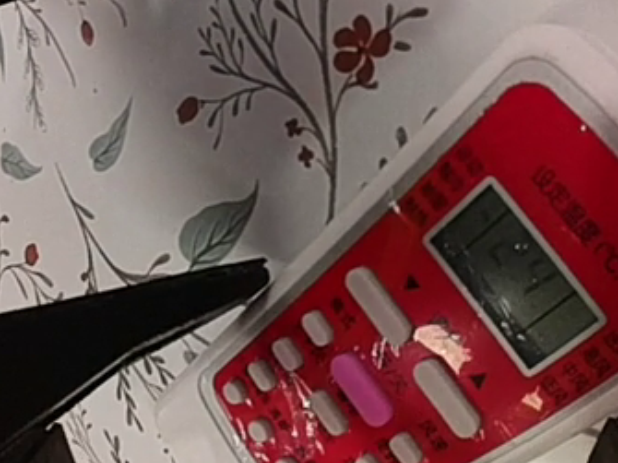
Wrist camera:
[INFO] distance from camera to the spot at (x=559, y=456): 0.106 meters
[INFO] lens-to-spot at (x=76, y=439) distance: 0.215 meters
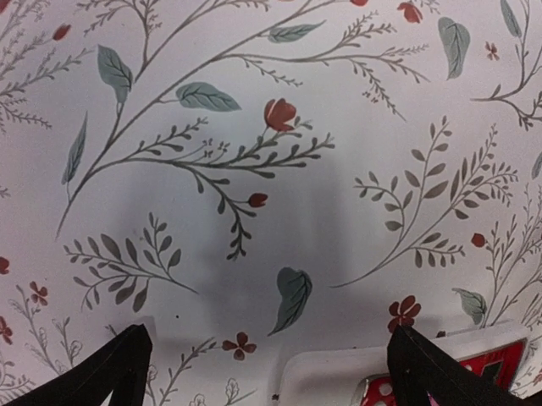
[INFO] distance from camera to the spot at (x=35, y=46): 0.089 meters
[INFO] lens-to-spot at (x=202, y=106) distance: 0.096 meters
